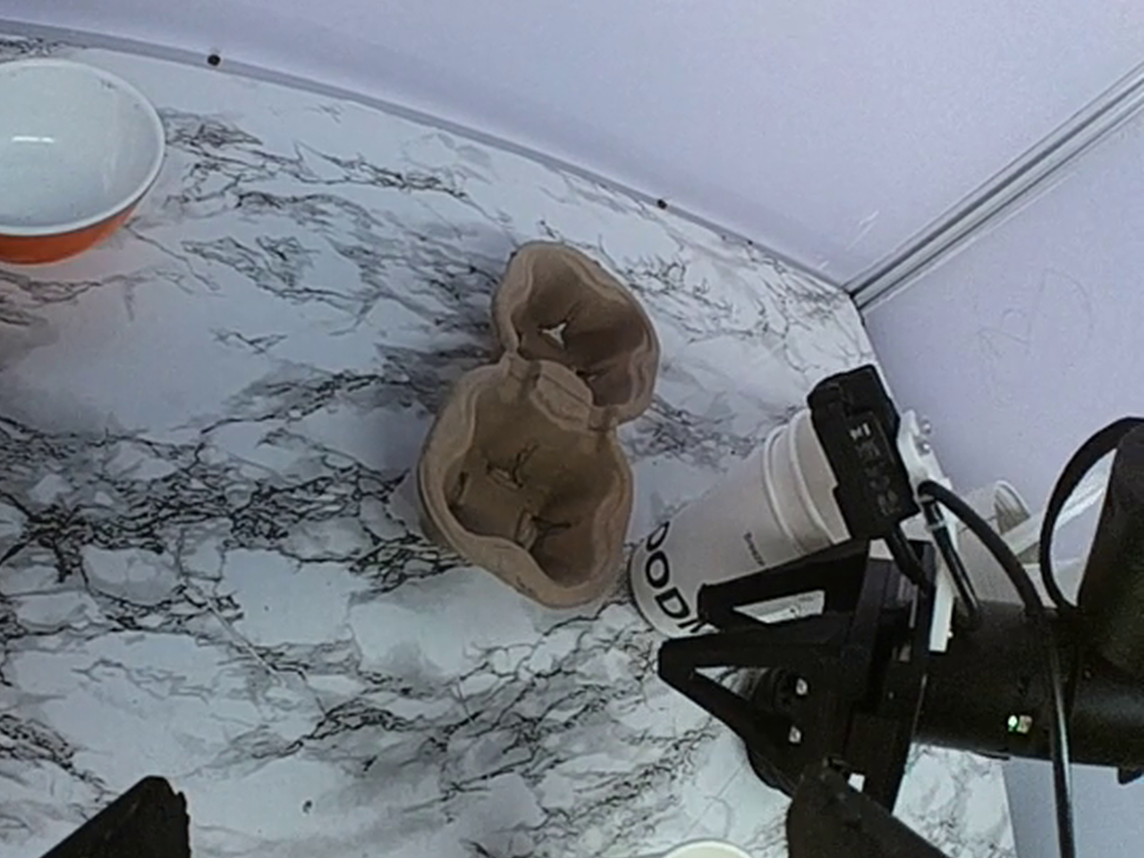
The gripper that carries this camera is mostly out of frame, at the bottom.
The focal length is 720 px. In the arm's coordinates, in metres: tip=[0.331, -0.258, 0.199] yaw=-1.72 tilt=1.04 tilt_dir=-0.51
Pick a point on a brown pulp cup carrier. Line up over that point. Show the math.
Brown pulp cup carrier: at (524, 473)
Going straight down, the gripper lands at: (232, 806)
Gap right in the picture ≈ 0.128 m
Gap up in the picture ≈ 0.168 m
Picture right, in the arm's axes = (cos(yaw), sin(yaw)) = (cos(-1.72), sin(-1.72)) = (-0.149, -0.989)
Picture up, in the arm's axes = (-sin(yaw), cos(yaw)) = (0.989, -0.149)
Move = gap right × picture right + gap up × picture up = 0.128 × (-0.149, -0.989) + 0.168 × (0.989, -0.149) = (0.147, -0.152) m
New position = tip + move = (0.331, -0.258) + (0.147, -0.152) = (0.478, -0.410) m
Length of the move = √(0.147² + (-0.152)²) = 0.211 m
Lined up to begin with (within 0.02 m)? 0.211 ≥ 0.02, so no
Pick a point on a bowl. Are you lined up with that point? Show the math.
Bowl: at (34, 155)
Going straight down, the gripper lands at: (232, 806)
Gap right in the picture ≈ -0.151 m
Gap up in the picture ≈ 0.266 m
Picture right, in the arm's axes = (cos(yaw), sin(yaw)) = (cos(-1.72), sin(-1.72)) = (-0.149, -0.989)
Picture up, in the arm's axes = (-sin(yaw), cos(yaw)) = (0.989, -0.149)
Move = gap right × picture right + gap up × picture up = -0.151 × (-0.149, -0.989) + 0.266 × (0.989, -0.149) = (0.286, 0.110) m
New position = tip + move = (0.331, -0.258) + (0.286, 0.110) = (0.617, -0.148) m
Length of the move = √(0.286² + 0.110²) = 0.306 m
Lined up (within 0.02 m)? 0.306 ≥ 0.02, so no
